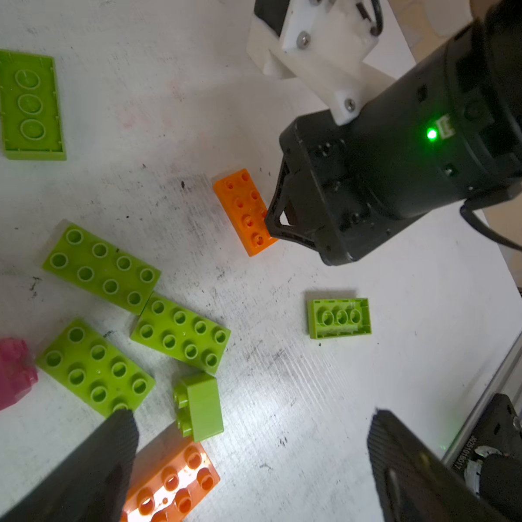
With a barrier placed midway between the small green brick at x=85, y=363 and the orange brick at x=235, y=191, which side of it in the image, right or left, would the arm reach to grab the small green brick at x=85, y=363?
Left

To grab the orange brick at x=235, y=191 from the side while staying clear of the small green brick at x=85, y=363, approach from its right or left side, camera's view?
Right

